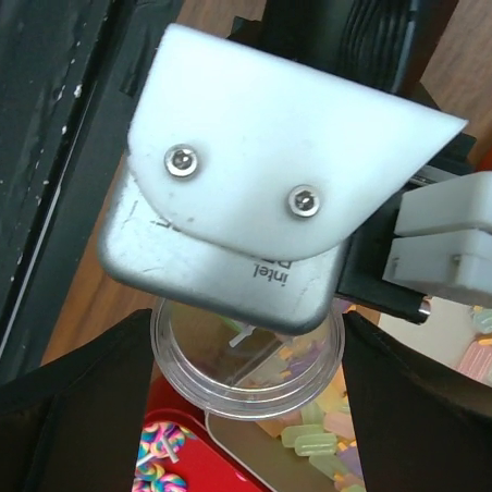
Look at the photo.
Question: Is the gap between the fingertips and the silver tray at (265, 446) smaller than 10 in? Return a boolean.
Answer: True

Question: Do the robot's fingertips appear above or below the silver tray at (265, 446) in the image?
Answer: Above

